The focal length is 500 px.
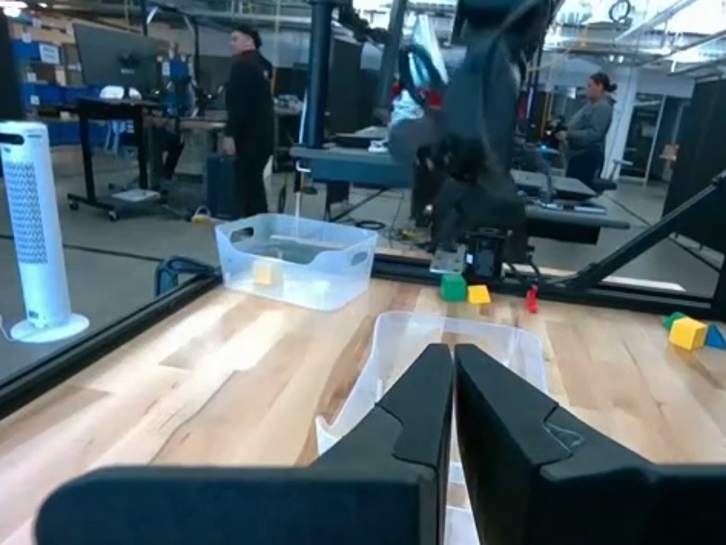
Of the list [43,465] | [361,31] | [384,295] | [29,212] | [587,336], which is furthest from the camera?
[29,212]

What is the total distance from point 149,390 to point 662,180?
185.64 inches

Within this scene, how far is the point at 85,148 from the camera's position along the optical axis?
421.8cm

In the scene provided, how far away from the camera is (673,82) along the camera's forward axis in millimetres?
3948

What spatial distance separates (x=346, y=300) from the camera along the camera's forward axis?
659 millimetres

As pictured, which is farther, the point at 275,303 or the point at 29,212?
the point at 29,212

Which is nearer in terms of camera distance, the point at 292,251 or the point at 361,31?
the point at 292,251

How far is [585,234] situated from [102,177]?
4.780 metres

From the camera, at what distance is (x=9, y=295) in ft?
8.799

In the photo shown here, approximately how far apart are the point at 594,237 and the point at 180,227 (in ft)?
11.623

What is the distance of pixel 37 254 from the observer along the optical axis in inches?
88.30

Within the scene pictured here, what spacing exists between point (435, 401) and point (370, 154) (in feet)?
3.682

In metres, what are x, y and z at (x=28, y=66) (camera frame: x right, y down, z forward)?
(-2.873, -1.776, 4.552)

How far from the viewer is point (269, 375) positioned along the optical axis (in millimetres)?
476

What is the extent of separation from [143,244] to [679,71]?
4.387 metres

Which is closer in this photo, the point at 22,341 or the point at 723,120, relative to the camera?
the point at 22,341

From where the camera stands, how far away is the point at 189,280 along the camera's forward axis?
670mm

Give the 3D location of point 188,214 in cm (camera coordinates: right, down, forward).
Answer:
(-146.8, -49.3, 436.2)

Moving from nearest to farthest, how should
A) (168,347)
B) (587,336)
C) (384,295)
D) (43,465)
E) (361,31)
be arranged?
(43,465), (168,347), (587,336), (384,295), (361,31)

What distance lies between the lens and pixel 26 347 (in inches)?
86.58

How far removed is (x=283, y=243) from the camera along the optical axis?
0.757 meters

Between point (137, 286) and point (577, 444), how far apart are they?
3096mm

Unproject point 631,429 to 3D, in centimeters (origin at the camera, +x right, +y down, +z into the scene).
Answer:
(23.9, 13.9, 41.8)
